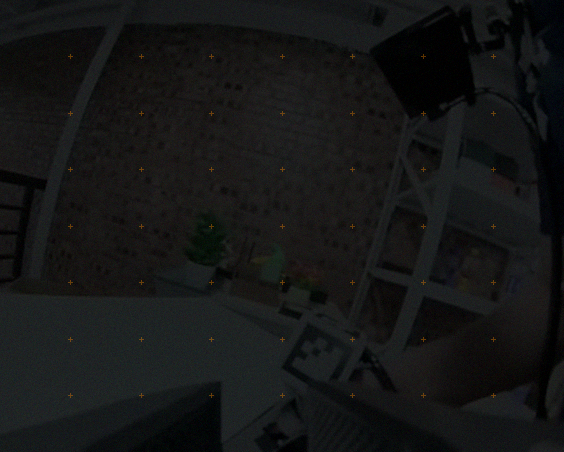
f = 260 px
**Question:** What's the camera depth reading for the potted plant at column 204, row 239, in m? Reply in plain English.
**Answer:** In this image, the depth of the potted plant at column 204, row 239 is roughly 0.87 m.

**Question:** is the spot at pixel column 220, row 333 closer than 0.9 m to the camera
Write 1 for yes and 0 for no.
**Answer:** 1

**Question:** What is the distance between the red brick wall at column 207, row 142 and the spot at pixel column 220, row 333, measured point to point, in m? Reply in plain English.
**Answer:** The 3D distance between the red brick wall at column 207, row 142 and the spot at pixel column 220, row 333 comes to 1.27 m.

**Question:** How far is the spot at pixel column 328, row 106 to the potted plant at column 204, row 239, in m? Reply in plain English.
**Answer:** The Euclidean distance from the spot at pixel column 328, row 106 to the potted plant at column 204, row 239 measures 1.17 m.

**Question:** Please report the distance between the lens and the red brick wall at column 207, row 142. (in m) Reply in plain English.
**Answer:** Along the camera's viewing axis, the red brick wall at column 207, row 142 is 1.56 m out.

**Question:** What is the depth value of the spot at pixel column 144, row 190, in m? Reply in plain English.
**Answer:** Measured from the camera, the spot at pixel column 144, row 190 is 1.55 m away.

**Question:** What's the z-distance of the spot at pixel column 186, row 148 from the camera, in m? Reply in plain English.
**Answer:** The camera's distance to the spot at pixel column 186, row 148 comes out to 1.56 m.

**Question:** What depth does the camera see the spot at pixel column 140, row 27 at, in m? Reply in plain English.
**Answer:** The spot at pixel column 140, row 27 appears at a camera distance of 1.64 m.

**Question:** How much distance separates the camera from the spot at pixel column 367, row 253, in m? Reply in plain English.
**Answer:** From the lens, the spot at pixel column 367, row 253 is about 1.49 m away.

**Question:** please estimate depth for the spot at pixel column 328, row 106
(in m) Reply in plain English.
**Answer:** The camera is separated from the spot at pixel column 328, row 106 by 1.55 m.

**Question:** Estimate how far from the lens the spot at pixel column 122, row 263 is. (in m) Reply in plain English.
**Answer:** In this image, the depth of the spot at pixel column 122, row 263 is roughly 1.52 m.

